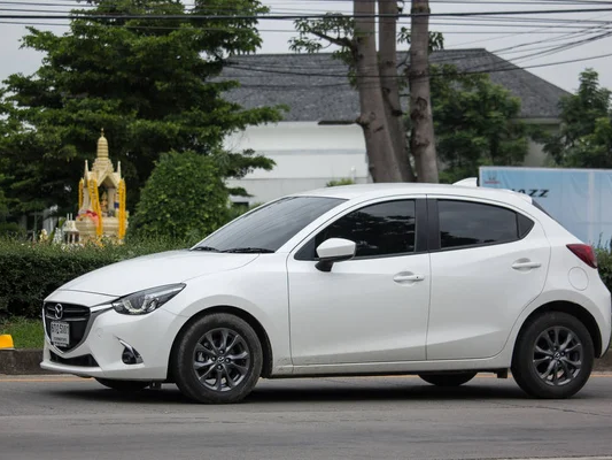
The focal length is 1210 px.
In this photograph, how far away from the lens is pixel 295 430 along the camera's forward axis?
7.65 metres

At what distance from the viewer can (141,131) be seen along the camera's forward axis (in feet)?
136

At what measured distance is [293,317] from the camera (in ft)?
29.0

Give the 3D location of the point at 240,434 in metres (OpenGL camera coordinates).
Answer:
(-0.40, -1.24, -7.38)

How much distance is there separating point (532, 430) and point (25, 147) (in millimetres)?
36709

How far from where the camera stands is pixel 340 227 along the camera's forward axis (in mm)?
9266

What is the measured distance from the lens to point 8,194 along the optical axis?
4762cm

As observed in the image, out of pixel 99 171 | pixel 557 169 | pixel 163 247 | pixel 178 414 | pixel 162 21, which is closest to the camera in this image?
pixel 178 414

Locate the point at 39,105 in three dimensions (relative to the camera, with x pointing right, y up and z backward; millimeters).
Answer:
(-9843, 4604, -44808)

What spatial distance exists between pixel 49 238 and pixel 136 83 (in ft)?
91.3

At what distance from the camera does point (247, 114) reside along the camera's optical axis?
42.8 metres

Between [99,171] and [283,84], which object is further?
[283,84]

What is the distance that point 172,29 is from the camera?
4115 centimetres

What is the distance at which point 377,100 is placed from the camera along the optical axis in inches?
966

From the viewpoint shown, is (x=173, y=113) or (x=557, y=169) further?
(x=173, y=113)

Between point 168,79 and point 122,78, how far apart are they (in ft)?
5.38

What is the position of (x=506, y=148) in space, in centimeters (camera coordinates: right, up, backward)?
(892, 359, -5382)

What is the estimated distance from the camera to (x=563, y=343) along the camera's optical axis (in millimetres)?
9790

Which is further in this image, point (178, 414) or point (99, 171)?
point (99, 171)

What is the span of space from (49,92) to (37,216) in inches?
286

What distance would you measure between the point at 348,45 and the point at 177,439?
1859 cm

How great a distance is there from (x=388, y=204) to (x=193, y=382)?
7.13 feet

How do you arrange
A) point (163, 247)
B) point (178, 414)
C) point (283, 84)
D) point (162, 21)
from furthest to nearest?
point (283, 84) → point (162, 21) → point (163, 247) → point (178, 414)
